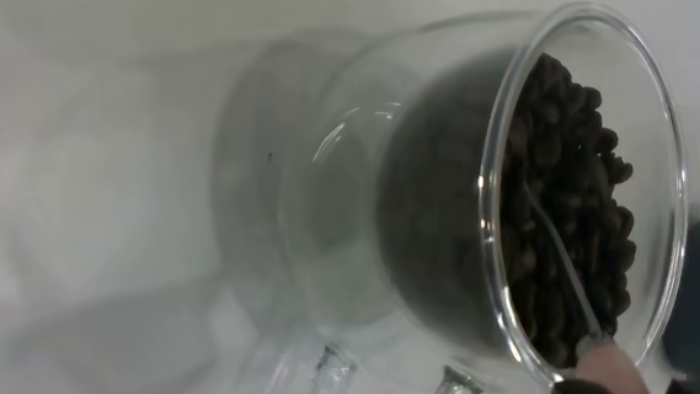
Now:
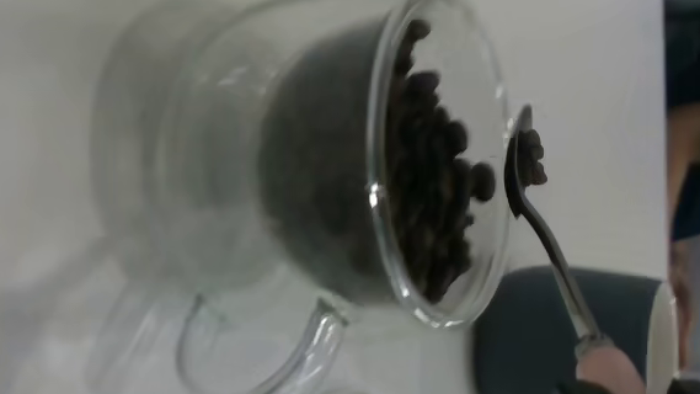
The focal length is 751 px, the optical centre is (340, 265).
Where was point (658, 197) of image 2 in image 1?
out of view
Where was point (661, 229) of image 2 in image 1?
out of view
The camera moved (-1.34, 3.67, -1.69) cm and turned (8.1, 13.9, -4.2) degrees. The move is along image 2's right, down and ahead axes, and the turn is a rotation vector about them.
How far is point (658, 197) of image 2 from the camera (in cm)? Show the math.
In image 1: out of view, so can't triangulate
Depth by eye: about 85.8 cm
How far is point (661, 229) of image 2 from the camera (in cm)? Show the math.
In image 1: out of view, so can't triangulate
Depth by eye: about 87.3 cm
